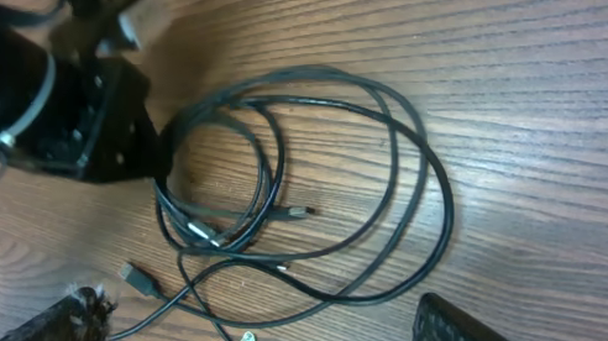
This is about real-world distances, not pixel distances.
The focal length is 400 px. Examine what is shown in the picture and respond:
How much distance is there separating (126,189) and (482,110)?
11.24 inches

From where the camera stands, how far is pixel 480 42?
243 mm

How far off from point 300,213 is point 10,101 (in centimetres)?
18.0

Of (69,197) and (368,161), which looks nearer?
(368,161)

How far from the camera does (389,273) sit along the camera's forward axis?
25.2 cm

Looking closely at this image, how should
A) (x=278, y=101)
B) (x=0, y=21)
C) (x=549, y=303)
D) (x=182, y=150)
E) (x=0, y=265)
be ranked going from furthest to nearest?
(x=0, y=265) > (x=182, y=150) > (x=278, y=101) > (x=549, y=303) > (x=0, y=21)

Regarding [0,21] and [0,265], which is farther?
[0,265]

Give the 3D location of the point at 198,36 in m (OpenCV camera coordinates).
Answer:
(-0.089, -0.112, 0.327)

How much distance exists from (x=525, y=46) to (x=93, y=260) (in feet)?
1.222

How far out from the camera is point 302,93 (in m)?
0.285

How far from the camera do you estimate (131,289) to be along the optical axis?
0.333 metres

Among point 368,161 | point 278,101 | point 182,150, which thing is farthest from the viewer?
point 182,150

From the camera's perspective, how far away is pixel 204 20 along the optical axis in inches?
12.80

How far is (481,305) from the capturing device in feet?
0.759

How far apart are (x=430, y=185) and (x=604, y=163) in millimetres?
83

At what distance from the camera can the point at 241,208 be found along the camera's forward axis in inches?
11.67

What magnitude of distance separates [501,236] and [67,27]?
0.902 feet

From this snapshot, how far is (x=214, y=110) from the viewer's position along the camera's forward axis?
0.313 metres

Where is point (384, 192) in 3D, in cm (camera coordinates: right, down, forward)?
(5.0, 1.3, 25.7)

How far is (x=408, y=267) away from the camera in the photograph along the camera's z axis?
0.248 metres

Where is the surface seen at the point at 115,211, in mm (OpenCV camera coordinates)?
(-170, 37, 347)

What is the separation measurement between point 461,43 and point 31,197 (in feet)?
1.395
